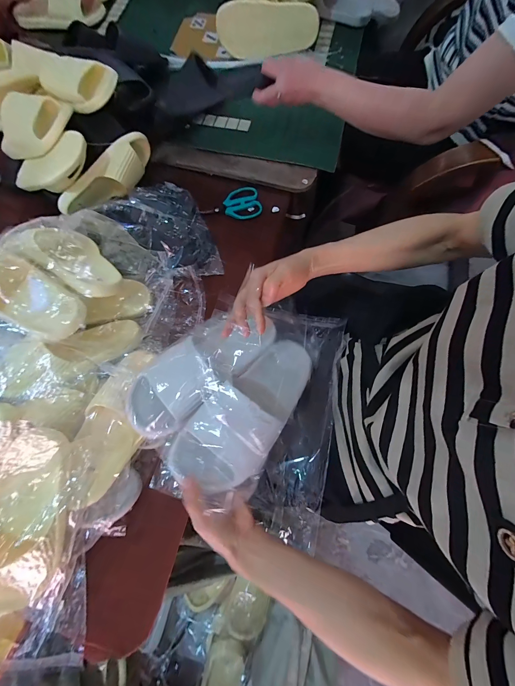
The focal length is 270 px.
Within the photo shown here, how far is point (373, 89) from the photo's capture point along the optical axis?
499mm

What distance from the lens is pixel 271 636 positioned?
0.529 metres

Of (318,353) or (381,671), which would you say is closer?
(381,671)

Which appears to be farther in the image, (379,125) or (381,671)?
(379,125)

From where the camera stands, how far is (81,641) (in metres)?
0.435

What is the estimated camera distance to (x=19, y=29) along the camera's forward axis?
0.889 metres

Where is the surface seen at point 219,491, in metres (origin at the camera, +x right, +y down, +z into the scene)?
(-0.047, 0.184, 0.340)

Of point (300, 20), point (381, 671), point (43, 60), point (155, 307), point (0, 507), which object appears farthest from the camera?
point (300, 20)

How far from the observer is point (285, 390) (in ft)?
1.412

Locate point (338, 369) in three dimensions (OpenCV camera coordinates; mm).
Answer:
(139, 44, 460)

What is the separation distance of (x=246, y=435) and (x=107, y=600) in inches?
15.30

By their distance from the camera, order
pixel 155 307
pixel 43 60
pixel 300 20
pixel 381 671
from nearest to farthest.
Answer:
pixel 381 671
pixel 155 307
pixel 43 60
pixel 300 20

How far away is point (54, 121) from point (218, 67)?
0.517m

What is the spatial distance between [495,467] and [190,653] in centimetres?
93.0

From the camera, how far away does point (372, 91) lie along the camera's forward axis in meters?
0.501

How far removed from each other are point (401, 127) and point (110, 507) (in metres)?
0.868

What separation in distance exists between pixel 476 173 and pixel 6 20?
149.1 cm

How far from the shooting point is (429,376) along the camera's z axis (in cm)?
28.3

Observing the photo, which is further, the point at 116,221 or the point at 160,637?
the point at 160,637

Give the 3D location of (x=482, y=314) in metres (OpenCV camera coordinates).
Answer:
(0.209, -0.027, 0.247)

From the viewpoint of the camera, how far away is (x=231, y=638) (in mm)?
610

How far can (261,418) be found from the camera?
1.189ft

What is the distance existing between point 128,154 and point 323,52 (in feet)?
2.192
